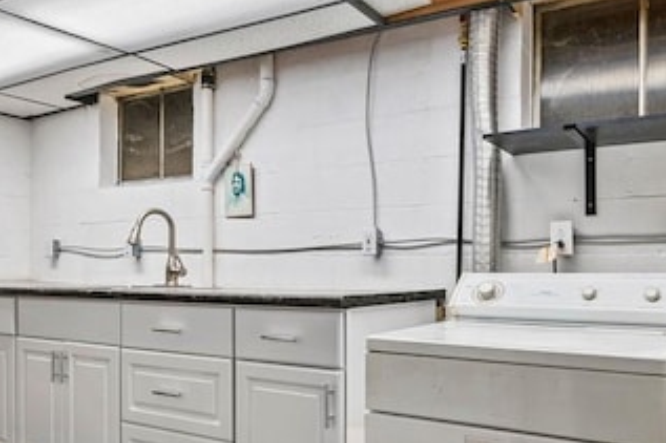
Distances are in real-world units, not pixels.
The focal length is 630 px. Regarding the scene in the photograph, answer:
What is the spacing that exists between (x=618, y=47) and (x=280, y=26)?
1256mm

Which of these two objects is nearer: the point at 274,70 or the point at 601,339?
the point at 601,339

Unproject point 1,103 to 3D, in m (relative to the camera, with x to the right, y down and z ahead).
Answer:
(-1.81, -0.63, 3.83)

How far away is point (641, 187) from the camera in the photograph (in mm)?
1950

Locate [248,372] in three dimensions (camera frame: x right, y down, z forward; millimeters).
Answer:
(-260, 489, 2030)

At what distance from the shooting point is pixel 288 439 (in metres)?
1.91

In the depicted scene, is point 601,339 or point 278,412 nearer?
point 601,339

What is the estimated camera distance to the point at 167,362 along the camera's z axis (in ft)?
7.44

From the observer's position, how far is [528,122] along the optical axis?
2.23m

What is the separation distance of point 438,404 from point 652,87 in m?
1.35

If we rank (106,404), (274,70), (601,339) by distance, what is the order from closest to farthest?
(601,339)
(106,404)
(274,70)

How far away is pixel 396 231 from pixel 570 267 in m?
0.72

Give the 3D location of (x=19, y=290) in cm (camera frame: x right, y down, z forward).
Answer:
(-130, 31, 284)

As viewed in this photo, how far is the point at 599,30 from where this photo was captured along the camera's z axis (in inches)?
84.1

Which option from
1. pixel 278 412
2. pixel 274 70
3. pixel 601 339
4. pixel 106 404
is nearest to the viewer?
pixel 601 339

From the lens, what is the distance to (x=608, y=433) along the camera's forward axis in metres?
1.14

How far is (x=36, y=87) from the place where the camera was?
11.4 feet

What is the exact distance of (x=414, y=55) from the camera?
2513mm

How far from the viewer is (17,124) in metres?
4.12

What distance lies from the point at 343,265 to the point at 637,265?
1.19m

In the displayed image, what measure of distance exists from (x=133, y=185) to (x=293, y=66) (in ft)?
3.99

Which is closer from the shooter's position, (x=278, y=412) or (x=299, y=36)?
(x=278, y=412)

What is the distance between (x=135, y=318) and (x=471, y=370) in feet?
4.82
